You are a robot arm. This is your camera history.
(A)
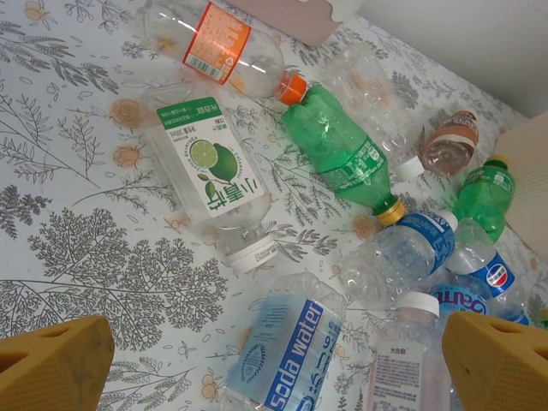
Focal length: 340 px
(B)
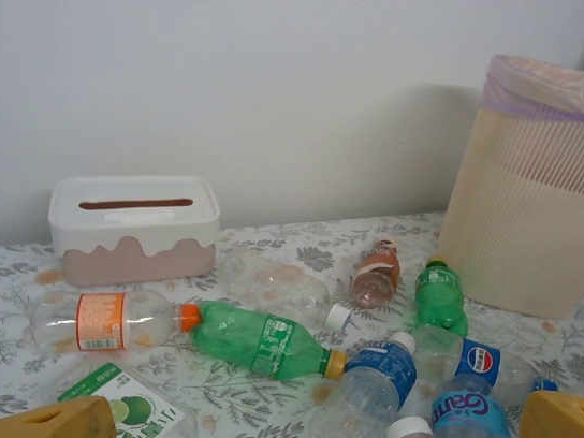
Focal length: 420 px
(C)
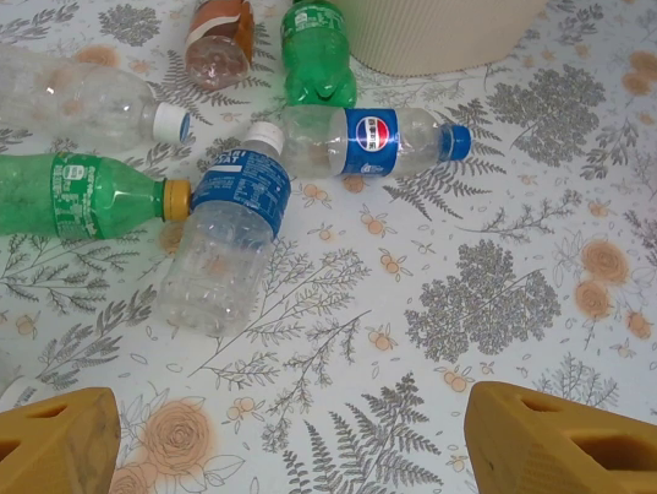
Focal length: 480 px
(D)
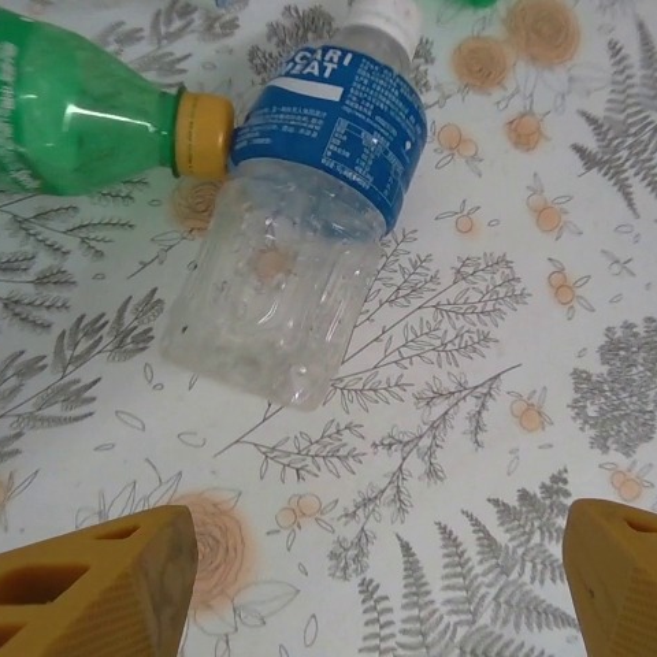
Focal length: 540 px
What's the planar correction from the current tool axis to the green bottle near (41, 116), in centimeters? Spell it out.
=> Eleven centimetres left; six centimetres up
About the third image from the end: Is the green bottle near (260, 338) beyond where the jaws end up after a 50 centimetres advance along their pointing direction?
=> No
